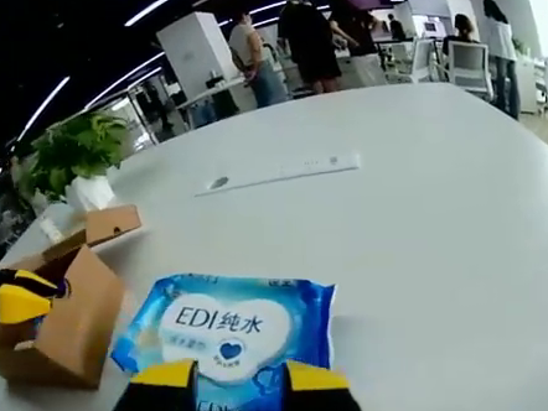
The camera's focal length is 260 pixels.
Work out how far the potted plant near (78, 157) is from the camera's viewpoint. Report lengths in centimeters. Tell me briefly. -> About 54.7 cm from the camera.
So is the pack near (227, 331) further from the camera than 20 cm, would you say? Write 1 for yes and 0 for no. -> 0
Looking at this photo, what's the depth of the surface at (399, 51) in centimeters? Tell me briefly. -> About 333.1 cm from the camera.
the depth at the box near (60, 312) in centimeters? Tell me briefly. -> It's about 17.8 cm away.
